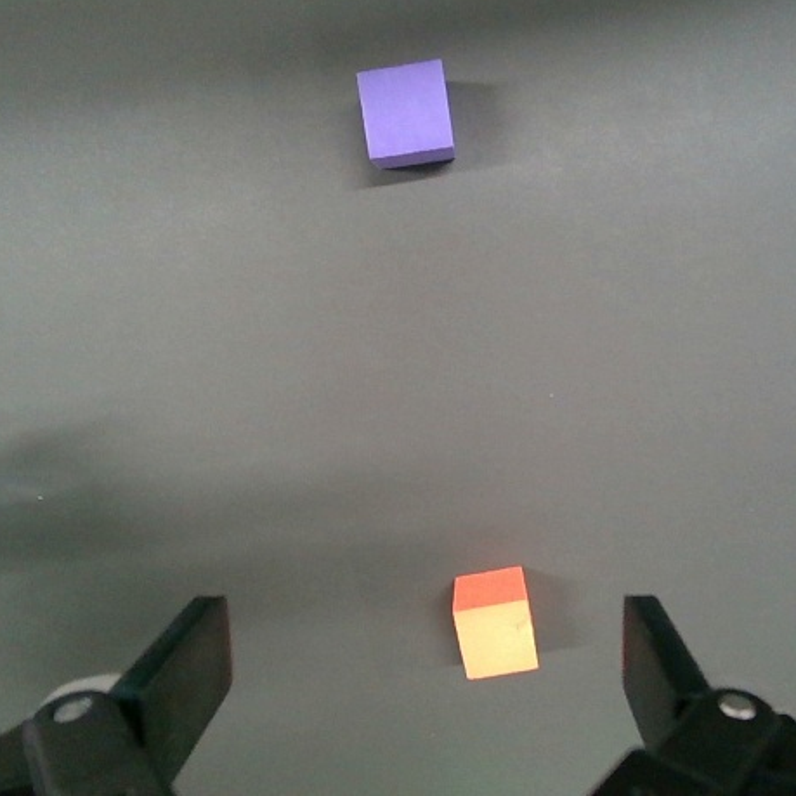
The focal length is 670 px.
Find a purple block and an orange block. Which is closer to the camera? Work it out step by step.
Purple block: pixel (406, 111), depth ≈ 47.4 cm
Orange block: pixel (493, 623), depth ≈ 53.7 cm
Comparison: 47.4 < 53.7
Closer to the camera: purple block
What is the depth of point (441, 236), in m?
0.54
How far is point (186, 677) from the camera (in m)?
0.13
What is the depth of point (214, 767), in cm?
64.0
